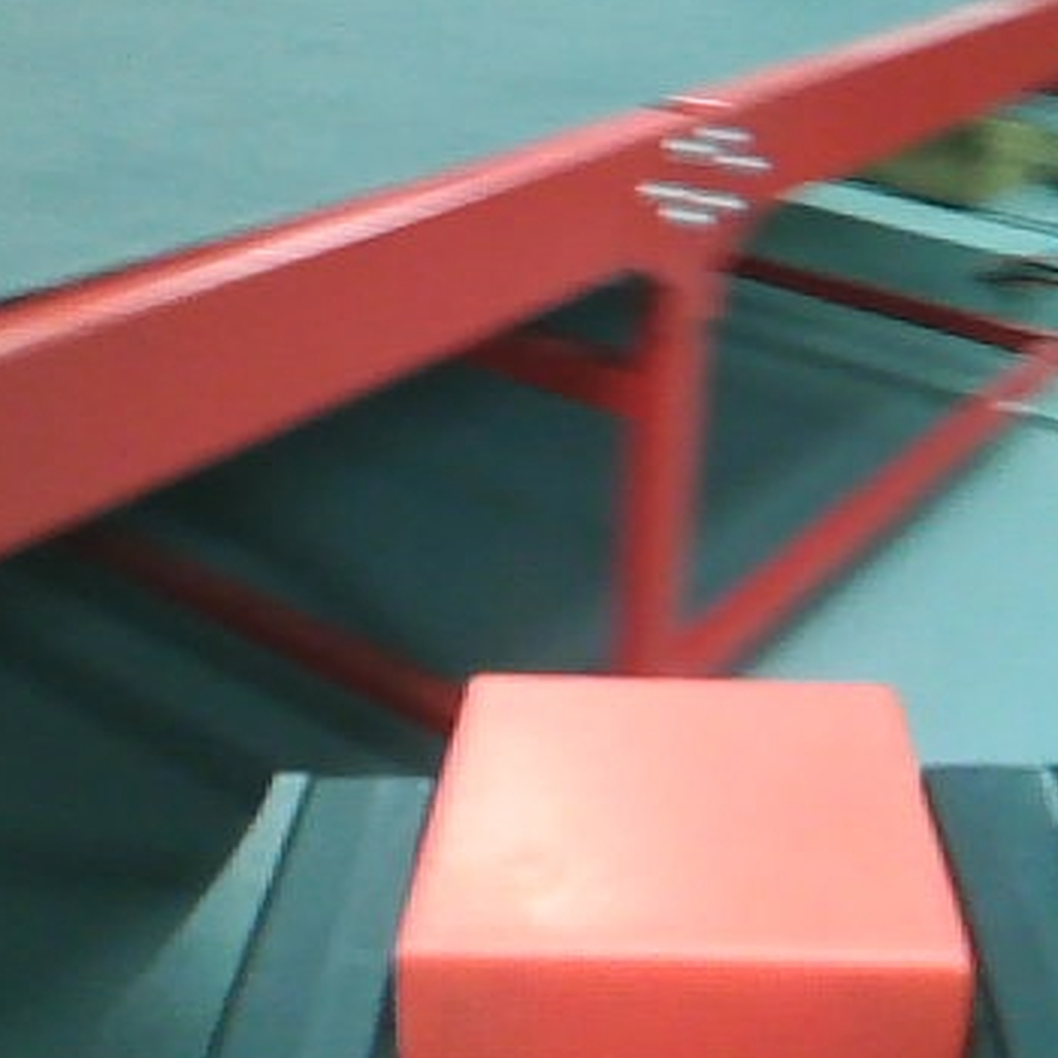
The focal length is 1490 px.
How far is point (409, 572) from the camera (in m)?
1.980
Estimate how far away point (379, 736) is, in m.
1.650
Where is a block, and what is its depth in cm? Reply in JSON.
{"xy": [687, 950], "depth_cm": 9.2}
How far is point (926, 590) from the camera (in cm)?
198.3
